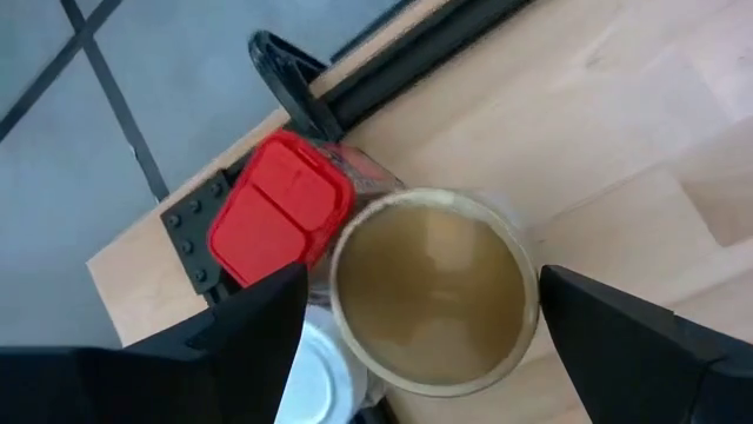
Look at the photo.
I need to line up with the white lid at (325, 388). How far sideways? From here, 2.7 cm to the left.
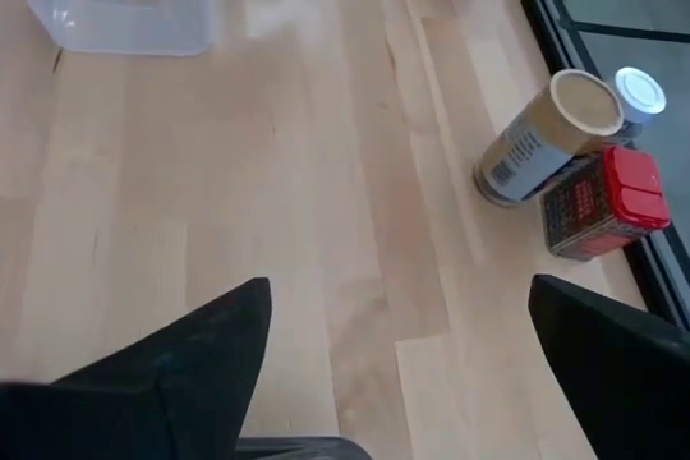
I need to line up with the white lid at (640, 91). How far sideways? From here, 20.7 cm to the right.
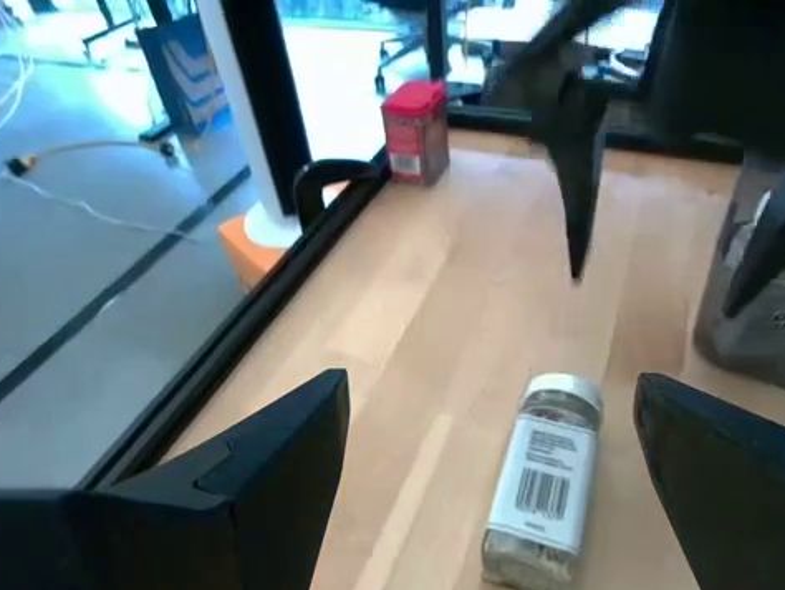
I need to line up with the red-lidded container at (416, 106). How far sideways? From here, 2.4 cm to the left.
